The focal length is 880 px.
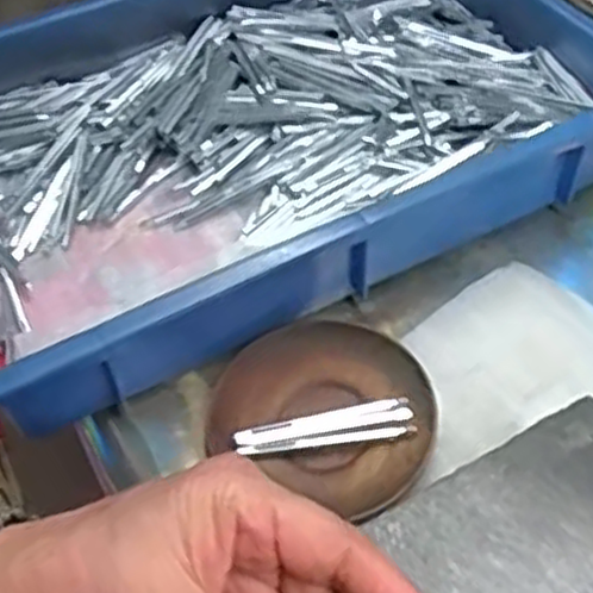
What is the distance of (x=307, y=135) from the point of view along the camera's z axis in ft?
1.869

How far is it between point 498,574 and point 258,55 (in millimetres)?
387

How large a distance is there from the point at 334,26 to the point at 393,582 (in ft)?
1.489

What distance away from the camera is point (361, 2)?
64.2 centimetres

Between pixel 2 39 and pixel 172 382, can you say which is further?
pixel 2 39

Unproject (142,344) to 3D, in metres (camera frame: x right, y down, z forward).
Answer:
(-0.076, 0.023, 0.437)

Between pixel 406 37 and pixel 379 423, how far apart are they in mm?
279

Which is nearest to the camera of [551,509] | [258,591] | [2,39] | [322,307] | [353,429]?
[258,591]

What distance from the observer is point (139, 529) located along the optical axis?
25.0 centimetres

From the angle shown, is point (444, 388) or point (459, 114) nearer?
point (444, 388)

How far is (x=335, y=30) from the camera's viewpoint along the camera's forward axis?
2.000 feet

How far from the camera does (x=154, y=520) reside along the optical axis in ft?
0.826

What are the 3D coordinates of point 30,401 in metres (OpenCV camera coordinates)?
(-0.128, 0.050, 0.429)

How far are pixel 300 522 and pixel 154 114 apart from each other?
0.388 meters

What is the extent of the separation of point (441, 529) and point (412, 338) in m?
0.149

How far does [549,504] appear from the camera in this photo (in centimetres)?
37.3

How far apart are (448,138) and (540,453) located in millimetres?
231

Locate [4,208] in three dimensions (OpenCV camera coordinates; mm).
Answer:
(-186, -56, 559)

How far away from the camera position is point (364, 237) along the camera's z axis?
1.526ft

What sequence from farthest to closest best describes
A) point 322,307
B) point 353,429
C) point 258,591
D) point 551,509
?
1. point 322,307
2. point 353,429
3. point 551,509
4. point 258,591

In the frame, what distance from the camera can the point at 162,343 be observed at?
448mm

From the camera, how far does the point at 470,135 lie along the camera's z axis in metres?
0.547

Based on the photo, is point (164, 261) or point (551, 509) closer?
point (551, 509)
